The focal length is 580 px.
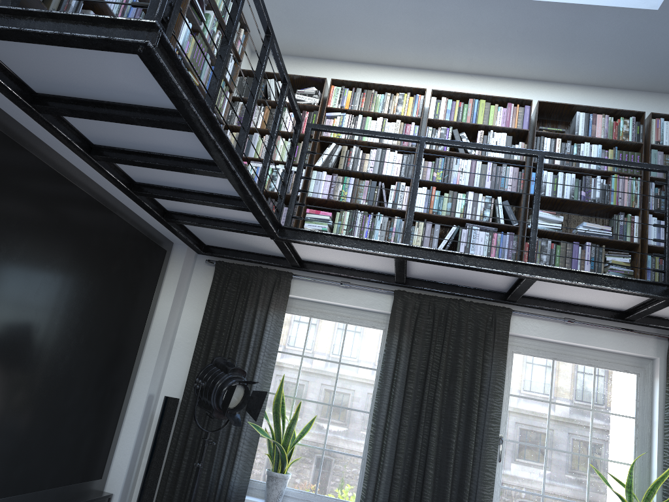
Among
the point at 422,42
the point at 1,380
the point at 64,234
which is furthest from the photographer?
the point at 422,42

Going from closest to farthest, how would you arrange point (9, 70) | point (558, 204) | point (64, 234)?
1. point (9, 70)
2. point (64, 234)
3. point (558, 204)

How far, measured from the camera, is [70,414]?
3.73 m

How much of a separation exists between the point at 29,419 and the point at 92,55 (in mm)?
2211

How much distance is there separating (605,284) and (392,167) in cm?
191

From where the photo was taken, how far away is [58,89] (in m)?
2.63

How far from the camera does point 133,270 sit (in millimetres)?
4266

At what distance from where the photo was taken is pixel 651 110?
5073mm

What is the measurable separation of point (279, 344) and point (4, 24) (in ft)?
11.2

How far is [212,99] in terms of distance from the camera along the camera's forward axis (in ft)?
8.61

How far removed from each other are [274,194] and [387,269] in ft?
3.81

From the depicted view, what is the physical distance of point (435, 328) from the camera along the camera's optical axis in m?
4.57

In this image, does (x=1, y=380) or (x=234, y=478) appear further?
(x=234, y=478)

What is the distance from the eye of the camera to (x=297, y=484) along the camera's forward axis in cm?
457

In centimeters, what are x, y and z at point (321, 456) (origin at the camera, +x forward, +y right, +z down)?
(459, -10, 181)

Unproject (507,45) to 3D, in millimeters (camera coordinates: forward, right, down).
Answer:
(4894, 1466, -1541)

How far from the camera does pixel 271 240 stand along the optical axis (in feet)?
14.7

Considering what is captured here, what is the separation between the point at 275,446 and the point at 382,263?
164cm

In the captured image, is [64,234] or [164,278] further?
[164,278]

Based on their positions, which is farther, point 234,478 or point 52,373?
point 234,478

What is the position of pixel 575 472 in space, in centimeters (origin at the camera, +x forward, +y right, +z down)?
(438, 183, 185)

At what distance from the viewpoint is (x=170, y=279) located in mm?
4801

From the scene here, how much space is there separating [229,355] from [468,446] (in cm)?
197
